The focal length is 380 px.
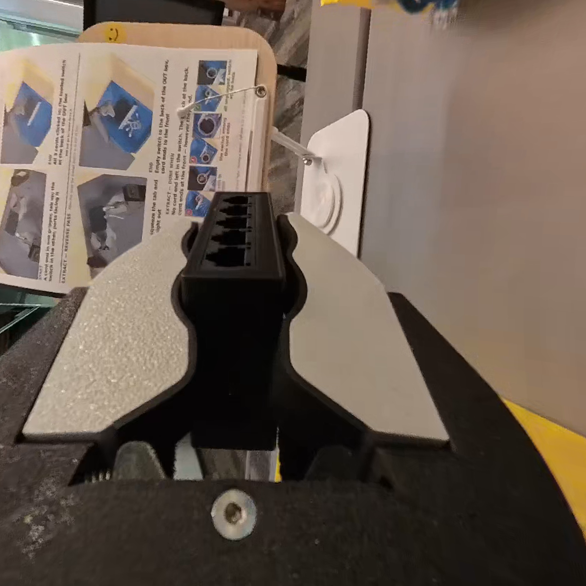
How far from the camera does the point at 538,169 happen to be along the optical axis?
27.1 centimetres

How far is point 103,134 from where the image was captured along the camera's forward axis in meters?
0.378

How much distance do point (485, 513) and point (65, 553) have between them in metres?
0.056

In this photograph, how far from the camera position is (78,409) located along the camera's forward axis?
64 millimetres

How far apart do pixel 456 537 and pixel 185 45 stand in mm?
459

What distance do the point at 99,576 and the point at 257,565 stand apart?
1.8 cm

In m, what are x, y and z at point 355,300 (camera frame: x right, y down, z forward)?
(0.014, 0.000, 0.095)

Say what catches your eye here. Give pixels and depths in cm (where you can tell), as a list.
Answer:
- instruction sheet (100, 166): 38.2 cm
- grey worktop (523, 186): 28.1 cm
- switch (236, 264)

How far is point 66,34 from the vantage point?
124.77 inches

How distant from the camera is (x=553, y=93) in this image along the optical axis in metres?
0.262

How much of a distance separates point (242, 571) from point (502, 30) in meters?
0.374

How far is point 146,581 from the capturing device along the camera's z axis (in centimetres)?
4.6

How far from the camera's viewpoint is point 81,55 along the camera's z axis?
0.364 metres

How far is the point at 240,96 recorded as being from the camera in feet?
1.233

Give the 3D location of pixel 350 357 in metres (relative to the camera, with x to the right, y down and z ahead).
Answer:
(0.010, 0.012, 0.081)
